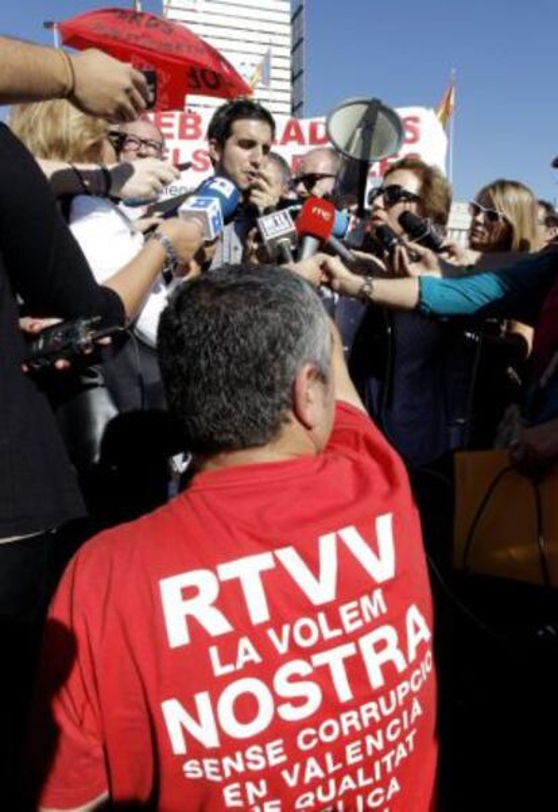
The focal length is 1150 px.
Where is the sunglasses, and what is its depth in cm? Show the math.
Location: (134, 143)
Edges: (108, 138), (162, 149)
Span in pixels = sqrt((162 - 108)^2 + (149 - 138)^2) = 55 px
Physical span: about 17.3 cm
Depth = focal length * physical span / span in pixels = 1150 * 17.3 / 55 = 361.7 cm
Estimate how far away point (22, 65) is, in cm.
202.9
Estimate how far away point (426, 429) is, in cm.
336.8
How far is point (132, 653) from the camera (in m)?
1.873
